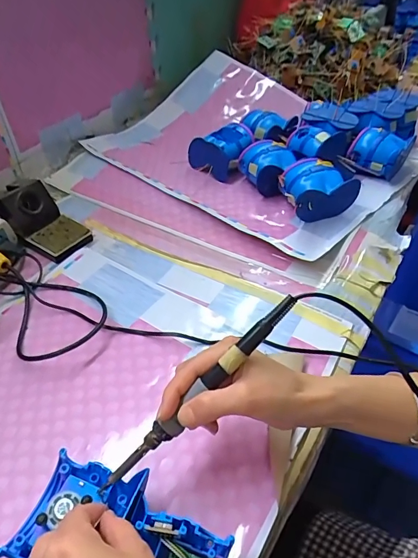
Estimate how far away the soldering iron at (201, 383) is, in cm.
31.2
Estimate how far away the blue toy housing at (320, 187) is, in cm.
59.4
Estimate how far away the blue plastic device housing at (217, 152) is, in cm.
70.5
